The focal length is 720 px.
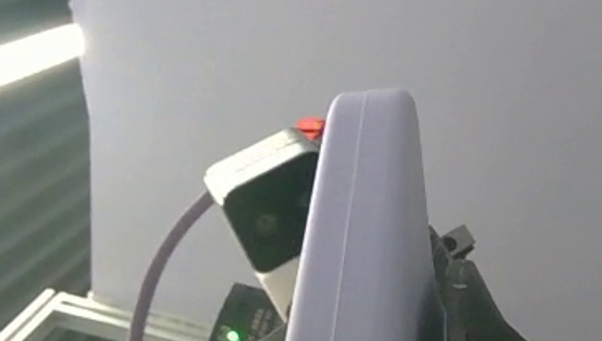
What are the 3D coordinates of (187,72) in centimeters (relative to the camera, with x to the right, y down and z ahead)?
(-11.8, -10.7, 82.1)

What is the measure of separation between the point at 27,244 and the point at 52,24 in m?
0.841

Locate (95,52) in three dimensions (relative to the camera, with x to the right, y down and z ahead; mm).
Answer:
(-222, -131, 852)

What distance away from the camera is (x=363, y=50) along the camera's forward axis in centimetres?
73.6

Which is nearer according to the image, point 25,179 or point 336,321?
point 336,321

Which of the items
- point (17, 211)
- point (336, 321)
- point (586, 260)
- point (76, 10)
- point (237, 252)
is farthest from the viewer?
point (17, 211)

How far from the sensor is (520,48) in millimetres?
680

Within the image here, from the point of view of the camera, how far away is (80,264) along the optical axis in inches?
130.53

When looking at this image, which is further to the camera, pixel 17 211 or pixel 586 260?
pixel 17 211

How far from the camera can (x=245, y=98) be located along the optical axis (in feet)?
2.656

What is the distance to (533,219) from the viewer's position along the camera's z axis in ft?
2.478

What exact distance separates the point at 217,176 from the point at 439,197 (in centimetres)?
53.2

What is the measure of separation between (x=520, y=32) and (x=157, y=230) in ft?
1.661

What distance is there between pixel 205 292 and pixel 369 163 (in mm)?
875

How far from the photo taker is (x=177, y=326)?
976 millimetres

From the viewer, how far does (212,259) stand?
0.921m

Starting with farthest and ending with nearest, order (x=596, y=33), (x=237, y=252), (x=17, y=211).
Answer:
(x=17, y=211)
(x=237, y=252)
(x=596, y=33)

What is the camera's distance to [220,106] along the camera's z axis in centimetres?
82.5

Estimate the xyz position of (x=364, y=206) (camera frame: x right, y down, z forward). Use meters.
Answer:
(0.008, 0.004, 0.091)

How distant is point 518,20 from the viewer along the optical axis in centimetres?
66.8

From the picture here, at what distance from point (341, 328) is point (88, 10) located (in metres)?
0.810
